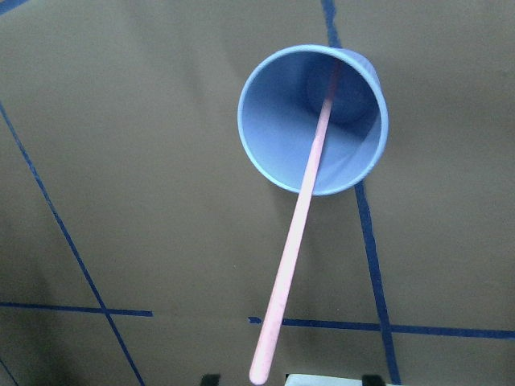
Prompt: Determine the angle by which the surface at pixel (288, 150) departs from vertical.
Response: 9 deg

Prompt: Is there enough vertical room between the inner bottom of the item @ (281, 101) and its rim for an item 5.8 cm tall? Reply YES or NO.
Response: YES

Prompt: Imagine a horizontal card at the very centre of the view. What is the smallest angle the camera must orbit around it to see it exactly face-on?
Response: 34 deg

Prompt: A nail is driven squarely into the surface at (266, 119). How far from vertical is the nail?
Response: 79 deg

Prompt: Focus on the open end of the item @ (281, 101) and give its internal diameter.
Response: 7.8 cm

